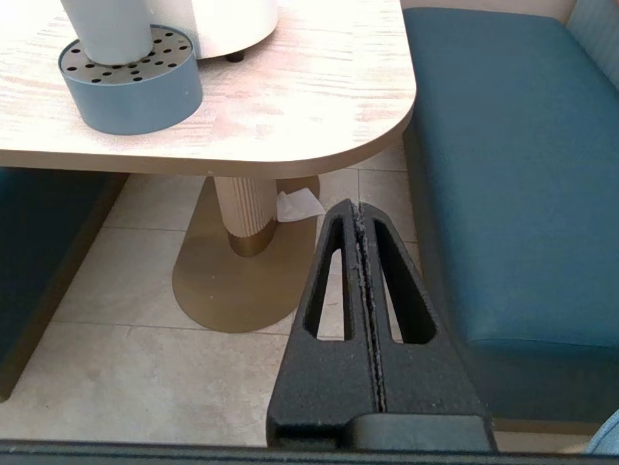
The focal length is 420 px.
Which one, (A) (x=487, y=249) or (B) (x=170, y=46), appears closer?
(B) (x=170, y=46)

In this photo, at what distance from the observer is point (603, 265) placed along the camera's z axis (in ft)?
2.003

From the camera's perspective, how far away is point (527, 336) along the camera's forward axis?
1.883 ft

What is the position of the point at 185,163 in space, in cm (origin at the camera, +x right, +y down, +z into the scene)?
(-11.1, -6.1, 37.3)

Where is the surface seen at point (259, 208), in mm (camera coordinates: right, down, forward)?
(-129, -61, 1072)

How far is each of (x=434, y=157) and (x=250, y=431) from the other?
0.682 meters

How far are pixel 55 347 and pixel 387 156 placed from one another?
44.49 inches

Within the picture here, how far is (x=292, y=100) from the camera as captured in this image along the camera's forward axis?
421mm

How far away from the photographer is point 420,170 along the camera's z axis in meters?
0.918

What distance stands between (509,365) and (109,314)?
907 millimetres

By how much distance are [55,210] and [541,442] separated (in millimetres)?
1184

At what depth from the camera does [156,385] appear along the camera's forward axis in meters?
0.933

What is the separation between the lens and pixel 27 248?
899 millimetres

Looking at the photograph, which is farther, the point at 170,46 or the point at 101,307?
the point at 101,307

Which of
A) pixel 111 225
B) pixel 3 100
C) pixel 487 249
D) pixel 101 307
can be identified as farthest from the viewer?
pixel 111 225

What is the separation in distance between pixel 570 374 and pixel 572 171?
1.177ft

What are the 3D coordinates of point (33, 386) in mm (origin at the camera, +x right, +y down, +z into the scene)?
(-617, 344, 935)

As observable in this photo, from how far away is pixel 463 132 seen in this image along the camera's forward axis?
0.852 m

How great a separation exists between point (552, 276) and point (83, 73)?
24.90 inches

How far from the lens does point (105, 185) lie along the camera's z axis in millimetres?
1216

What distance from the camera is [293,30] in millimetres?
530

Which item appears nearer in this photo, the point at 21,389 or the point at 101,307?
the point at 21,389

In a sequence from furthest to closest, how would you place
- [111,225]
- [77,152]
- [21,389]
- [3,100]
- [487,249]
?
[111,225] > [21,389] > [487,249] > [3,100] > [77,152]
